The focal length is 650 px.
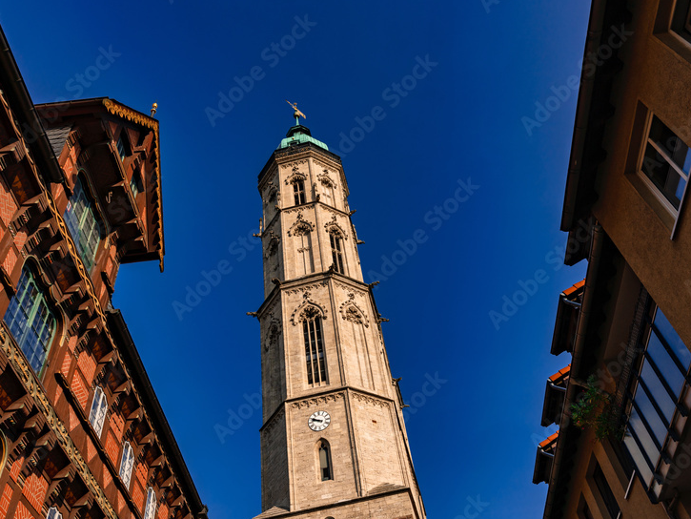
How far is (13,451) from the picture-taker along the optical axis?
12.2 m

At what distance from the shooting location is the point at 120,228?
1972 centimetres

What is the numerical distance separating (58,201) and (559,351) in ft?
46.5

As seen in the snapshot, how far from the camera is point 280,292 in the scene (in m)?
49.4

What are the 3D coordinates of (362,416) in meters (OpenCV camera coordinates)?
(1.02, 9.68, 40.24)

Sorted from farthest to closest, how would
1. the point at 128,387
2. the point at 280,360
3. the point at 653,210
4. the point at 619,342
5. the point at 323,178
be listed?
the point at 323,178 → the point at 280,360 → the point at 128,387 → the point at 619,342 → the point at 653,210

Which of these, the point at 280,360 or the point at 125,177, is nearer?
the point at 125,177

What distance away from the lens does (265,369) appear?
46.9 metres

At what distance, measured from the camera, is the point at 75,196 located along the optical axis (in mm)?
17000

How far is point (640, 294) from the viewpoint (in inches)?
514

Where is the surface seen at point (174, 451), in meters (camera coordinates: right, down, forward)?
(-5.58, 6.27, 20.99)

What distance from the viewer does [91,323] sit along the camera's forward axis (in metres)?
16.2

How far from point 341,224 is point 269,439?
71.1 feet

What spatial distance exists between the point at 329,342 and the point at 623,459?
1199 inches

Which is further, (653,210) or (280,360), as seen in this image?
(280,360)

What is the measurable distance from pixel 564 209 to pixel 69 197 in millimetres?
12057

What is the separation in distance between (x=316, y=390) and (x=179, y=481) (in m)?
20.6

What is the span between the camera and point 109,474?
16277 millimetres

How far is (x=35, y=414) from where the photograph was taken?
41.2 feet

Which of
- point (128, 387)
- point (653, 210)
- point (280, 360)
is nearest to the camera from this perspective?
point (653, 210)

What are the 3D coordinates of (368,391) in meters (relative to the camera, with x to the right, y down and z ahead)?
(1.44, 8.52, 42.11)

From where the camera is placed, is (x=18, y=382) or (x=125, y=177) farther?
(x=125, y=177)

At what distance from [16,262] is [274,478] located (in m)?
29.5
